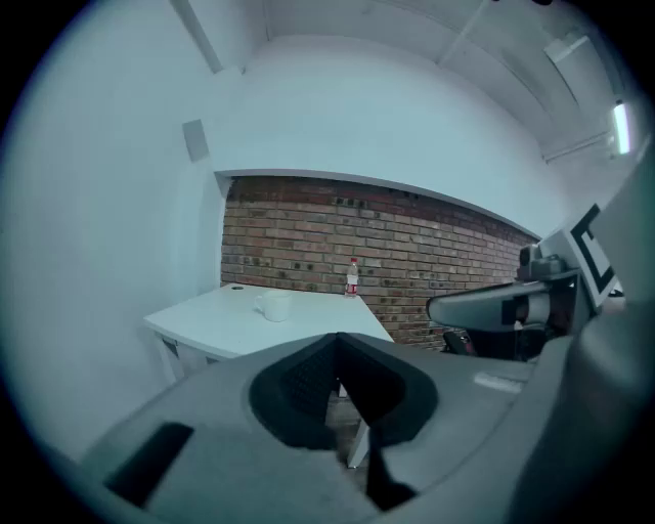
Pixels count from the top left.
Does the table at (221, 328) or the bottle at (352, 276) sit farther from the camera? bottle
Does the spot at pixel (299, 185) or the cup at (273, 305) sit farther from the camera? spot at pixel (299, 185)
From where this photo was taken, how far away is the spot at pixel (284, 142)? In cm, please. 68.9
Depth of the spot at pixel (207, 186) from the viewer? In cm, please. 68.2
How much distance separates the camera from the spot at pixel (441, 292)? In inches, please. 37.9
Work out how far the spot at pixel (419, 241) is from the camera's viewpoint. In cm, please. 93.3
